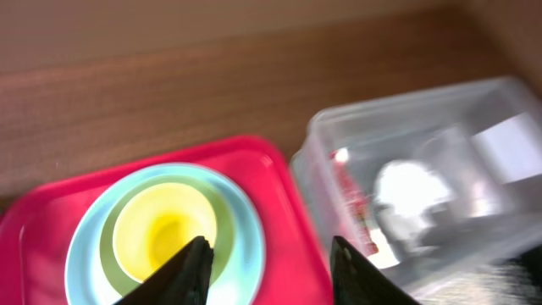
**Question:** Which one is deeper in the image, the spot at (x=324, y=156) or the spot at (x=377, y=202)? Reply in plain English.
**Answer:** That's the spot at (x=377, y=202).

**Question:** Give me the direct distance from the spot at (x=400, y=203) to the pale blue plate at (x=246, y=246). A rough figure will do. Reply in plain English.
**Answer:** Straight line: 19 cm.

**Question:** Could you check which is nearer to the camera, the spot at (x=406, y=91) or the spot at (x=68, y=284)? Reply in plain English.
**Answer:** The spot at (x=68, y=284), by the look of it.

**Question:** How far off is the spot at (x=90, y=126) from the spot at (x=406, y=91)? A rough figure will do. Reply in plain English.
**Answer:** Best guess: 48 cm.

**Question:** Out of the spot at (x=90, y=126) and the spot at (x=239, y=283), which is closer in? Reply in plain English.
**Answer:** The spot at (x=239, y=283) is closer.

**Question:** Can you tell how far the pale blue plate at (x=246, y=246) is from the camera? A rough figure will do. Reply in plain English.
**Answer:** I'd say 30 cm.

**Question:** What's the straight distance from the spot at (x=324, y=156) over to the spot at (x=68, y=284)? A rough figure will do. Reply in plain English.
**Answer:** 26 cm or so.

